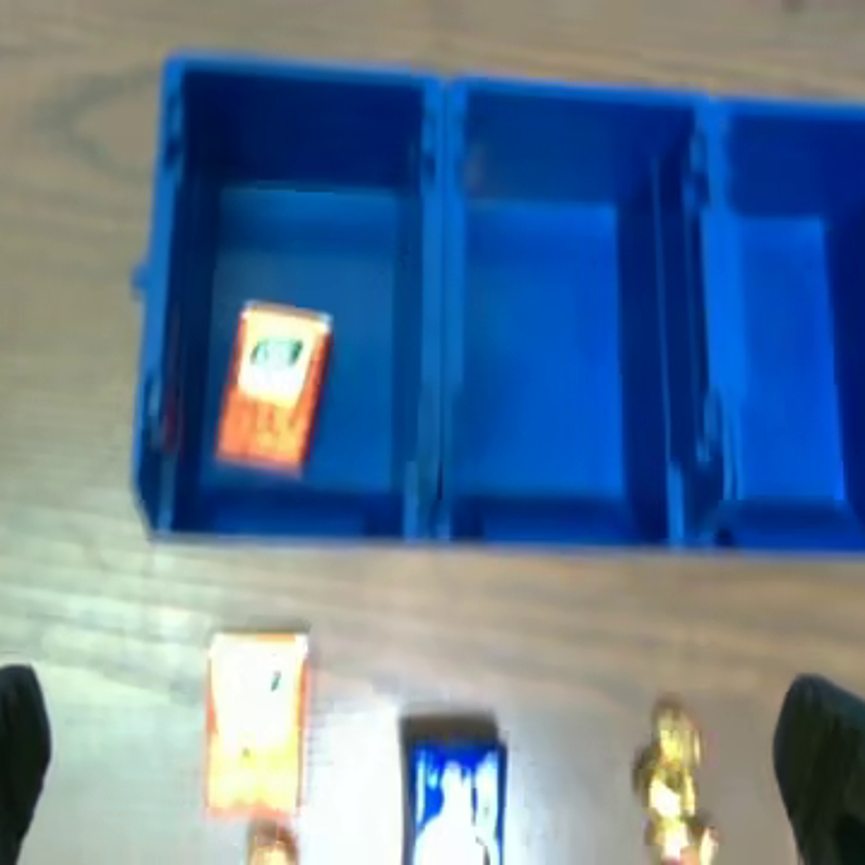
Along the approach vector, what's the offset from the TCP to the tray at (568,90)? Approximately 9.3 inches.
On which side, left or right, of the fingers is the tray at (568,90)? Right.
